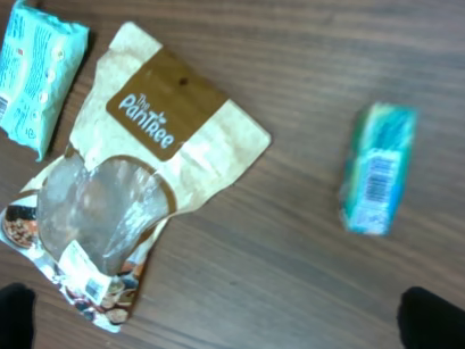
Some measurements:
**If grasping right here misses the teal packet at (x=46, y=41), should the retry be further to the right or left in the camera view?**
left

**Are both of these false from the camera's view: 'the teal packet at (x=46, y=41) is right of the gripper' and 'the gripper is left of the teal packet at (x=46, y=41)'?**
yes

